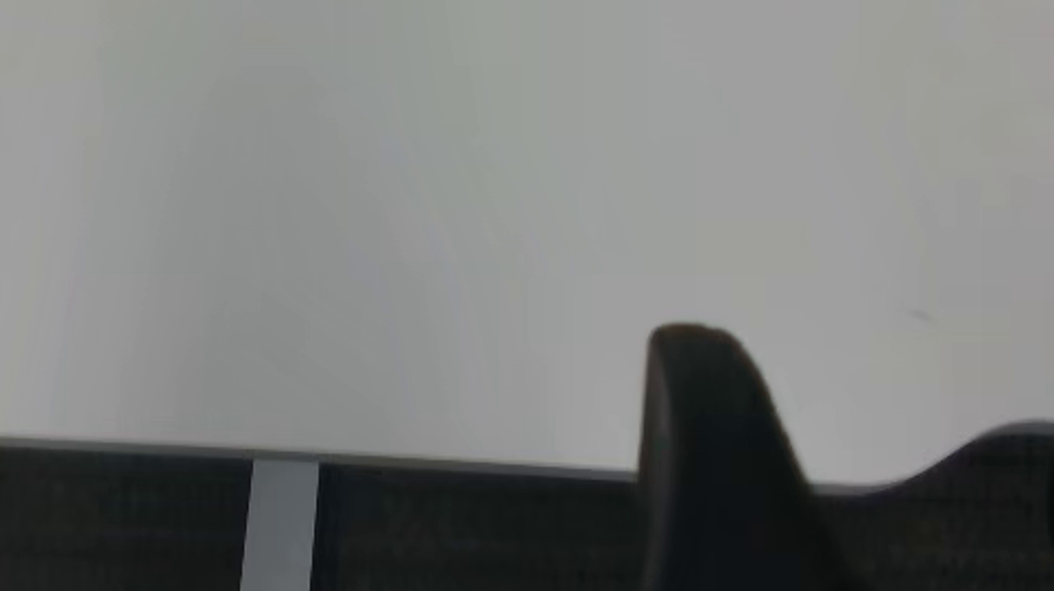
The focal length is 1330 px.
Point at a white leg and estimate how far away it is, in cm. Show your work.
Pixel: (278, 559)
Endpoints: (245, 540), (313, 545)
Apparent size = sqrt((313 - 245)**2 + (545 - 540)**2) = 68 px
Real size ~ 5.9 cm
Distance = focal length * real size / apparent size = 1330 * 5.9 / 68 = 115.4 cm
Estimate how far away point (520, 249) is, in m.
0.50
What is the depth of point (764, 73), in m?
0.53
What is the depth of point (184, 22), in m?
0.54
